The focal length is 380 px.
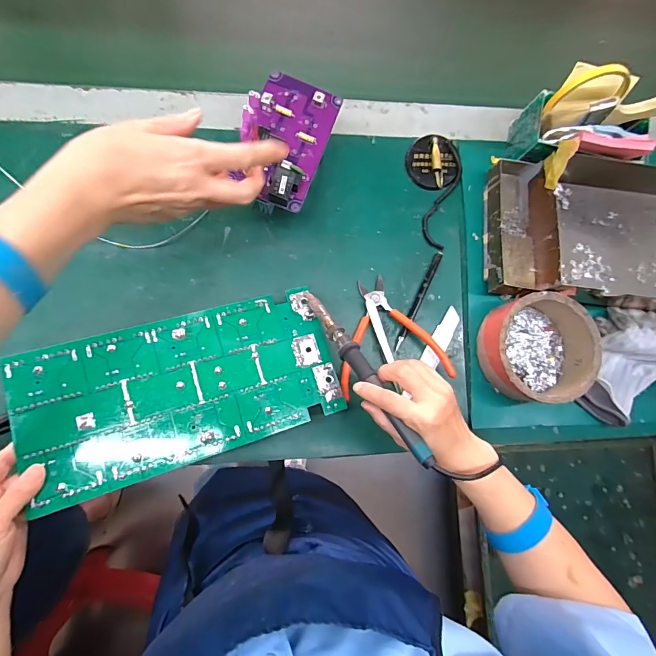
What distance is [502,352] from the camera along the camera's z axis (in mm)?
416

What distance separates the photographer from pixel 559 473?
104.4cm

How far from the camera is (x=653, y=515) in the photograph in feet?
3.54

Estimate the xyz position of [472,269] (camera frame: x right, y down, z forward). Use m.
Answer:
(0.182, -0.074, 0.475)

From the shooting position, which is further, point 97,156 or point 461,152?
point 461,152

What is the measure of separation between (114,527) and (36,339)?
87.4 cm

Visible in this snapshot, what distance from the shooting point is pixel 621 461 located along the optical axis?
1071mm

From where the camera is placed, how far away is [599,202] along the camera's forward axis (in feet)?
1.65

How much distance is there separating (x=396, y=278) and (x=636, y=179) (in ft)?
1.26

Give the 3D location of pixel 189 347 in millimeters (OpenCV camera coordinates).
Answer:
(-137, 20, 374)

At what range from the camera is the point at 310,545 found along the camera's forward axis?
1.254 ft

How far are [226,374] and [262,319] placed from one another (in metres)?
0.07

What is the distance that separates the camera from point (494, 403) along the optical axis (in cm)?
45.8

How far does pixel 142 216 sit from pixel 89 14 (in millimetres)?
377

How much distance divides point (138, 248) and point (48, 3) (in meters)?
0.33

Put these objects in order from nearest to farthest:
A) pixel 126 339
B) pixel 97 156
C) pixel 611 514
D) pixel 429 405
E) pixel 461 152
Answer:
pixel 97 156
pixel 429 405
pixel 126 339
pixel 461 152
pixel 611 514

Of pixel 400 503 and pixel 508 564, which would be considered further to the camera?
pixel 400 503

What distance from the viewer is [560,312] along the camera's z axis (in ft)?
1.52

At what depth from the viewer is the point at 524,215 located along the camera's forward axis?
474 mm

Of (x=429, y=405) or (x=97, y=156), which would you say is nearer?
(x=97, y=156)

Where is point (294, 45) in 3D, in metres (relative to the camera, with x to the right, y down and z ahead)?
(-0.044, -0.375, 0.501)

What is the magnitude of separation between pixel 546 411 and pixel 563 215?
0.827ft

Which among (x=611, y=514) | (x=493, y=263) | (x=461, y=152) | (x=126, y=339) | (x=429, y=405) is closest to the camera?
(x=429, y=405)
